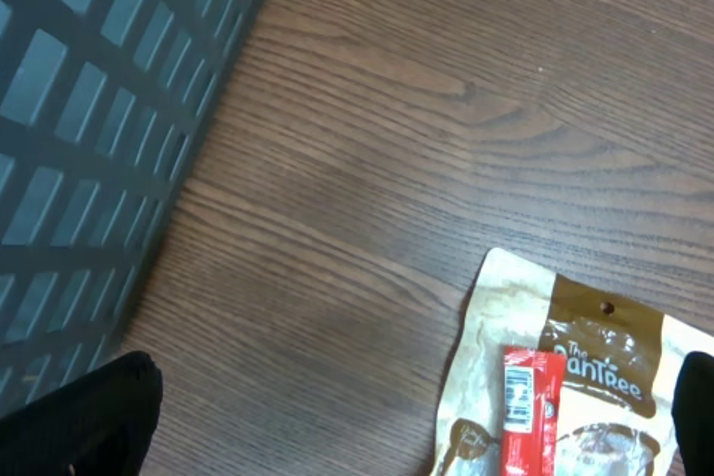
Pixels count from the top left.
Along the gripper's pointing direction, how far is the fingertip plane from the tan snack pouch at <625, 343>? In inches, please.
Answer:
5.7
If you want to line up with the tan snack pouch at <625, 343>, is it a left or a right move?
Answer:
right
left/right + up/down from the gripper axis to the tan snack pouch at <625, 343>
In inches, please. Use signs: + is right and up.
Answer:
4.9, -4.7
